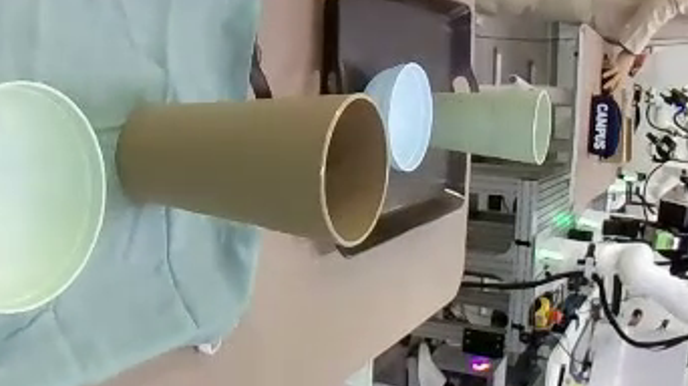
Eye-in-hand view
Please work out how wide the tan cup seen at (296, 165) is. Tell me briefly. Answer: 0.070 m
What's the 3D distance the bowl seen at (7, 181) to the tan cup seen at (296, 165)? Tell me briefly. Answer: Straight line: 0.160 m.
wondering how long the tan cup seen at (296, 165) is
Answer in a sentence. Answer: I make the tan cup seen at (296, 165) about 0.170 m.
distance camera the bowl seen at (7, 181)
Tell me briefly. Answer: 0.371 m, roughly.
